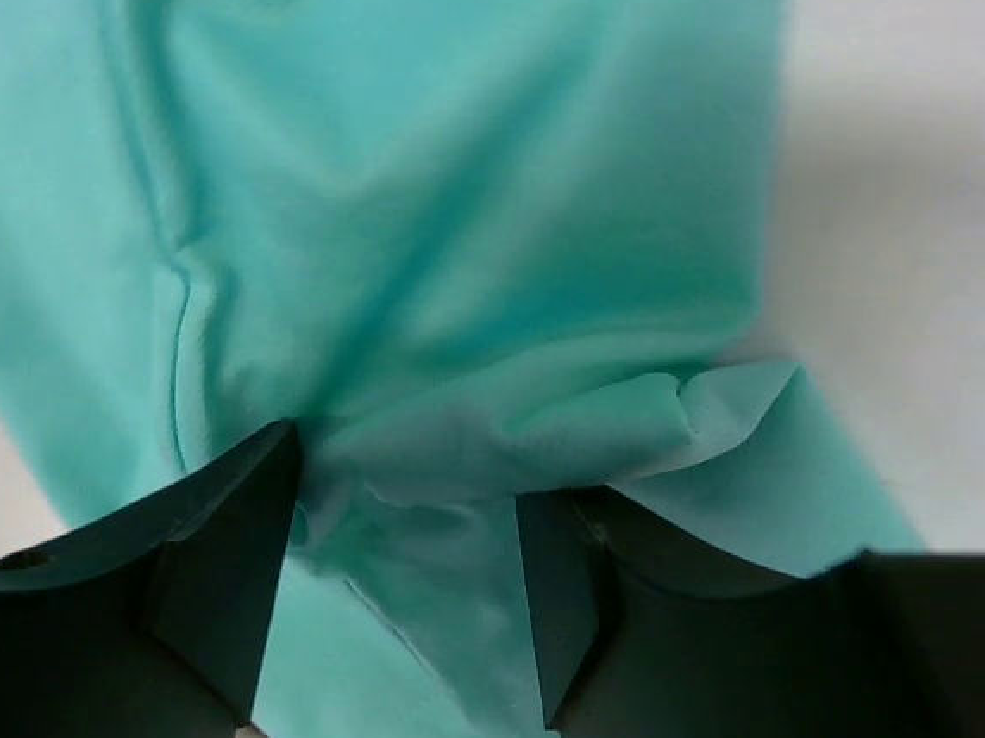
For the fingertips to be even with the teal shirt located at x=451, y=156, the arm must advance 0.028 m.
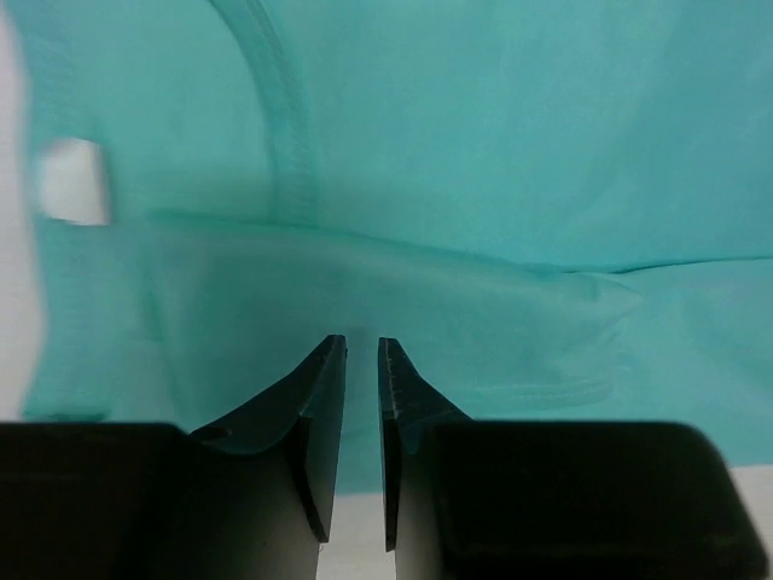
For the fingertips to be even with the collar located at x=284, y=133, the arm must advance 0.050 m.
